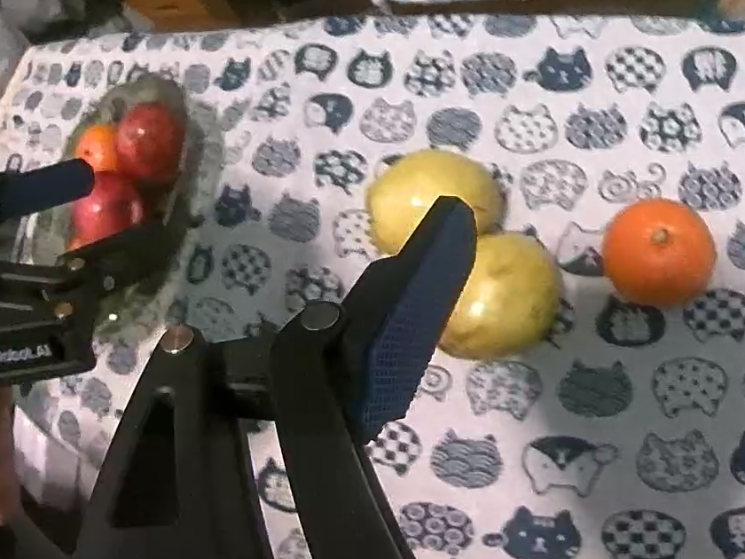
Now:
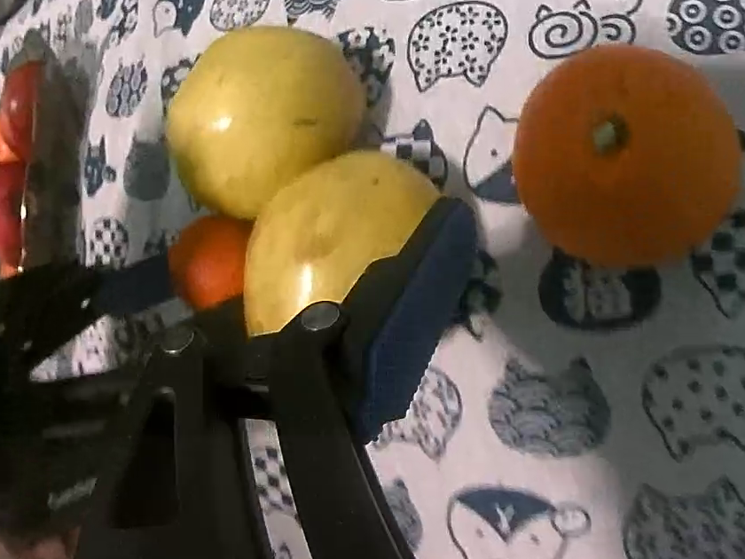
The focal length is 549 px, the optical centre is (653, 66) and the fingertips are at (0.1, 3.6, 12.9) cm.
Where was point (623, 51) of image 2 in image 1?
[659, 200]
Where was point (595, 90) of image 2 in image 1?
[653, 215]
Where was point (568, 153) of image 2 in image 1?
[638, 245]
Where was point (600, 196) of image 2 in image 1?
[656, 269]
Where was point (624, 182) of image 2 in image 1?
[668, 263]
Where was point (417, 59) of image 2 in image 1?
[527, 189]
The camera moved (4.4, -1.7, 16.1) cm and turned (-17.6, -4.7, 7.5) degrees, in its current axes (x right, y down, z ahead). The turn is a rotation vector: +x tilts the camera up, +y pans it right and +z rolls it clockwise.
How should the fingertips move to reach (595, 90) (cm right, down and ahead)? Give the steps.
In image 1: (653, 215)
Lens distortion: small
Without the rotation = (653, 215) rotated by (17.6, 4.7, -7.5) degrees = (706, 39)
Parallax in x = 706 - 595 = 111 px
Pixels from centre = 706 - 653 = 53 px
Depth = (focal length * move right - pixels from centre * move ahead) / parallax = (549 * 4.4 - 53 * 16.1) / 111 = (2415.6 - 853.3) / 111 = 1562.3 / 111 = 14.1 cm
Right of the camera = (x - centre x) * depth / focal length = (595 - 653) * 14.1 / 549 = -1.5 cm
Down from the camera = (y - centre y) * depth / focal length = (90 - 66) * 14.1 / 549 = 0.6 cm
Offset = (right, down, depth) - fingertips = (-1.5, 0.6, 14.1) - (0.1, 3.6, 12.9) = (-1.6, -3.0, 1.2) cm
Would the fingertips close on that exact spot? no
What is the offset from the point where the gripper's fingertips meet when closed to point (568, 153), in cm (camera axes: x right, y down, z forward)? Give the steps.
In image 1: (638, 245)
Lens distortion: small
Without the rotation = (638, 245) rotated by (17.6, 4.7, -7.5) degrees = (695, 68)
Parallax in x = 695 - 568 = 127 px
Pixels from centre = 695 - 653 = 42 px
Depth = (focal length * move right - pixels from centre * move ahead) / parallax = (549 * 4.4 - 42 * 16.1) / 127 = (2415.6 - 676.2) / 127 = 1739.4 / 127 = 13.7 cm
Right of the camera = (x - centre x) * depth / focal length = (568 - 653) * 13.7 / 549 = -2.1 cm
Down from the camera = (y - centre y) * depth / focal length = (153 - 66) * 13.7 / 549 = 2.2 cm
Offset = (right, down, depth) - fingertips = (-2.1, 2.2, 13.7) - (0.1, 3.6, 12.9) = (-2.2, -1.4, 0.8) cm
Would the fingertips close on that exact spot? maybe
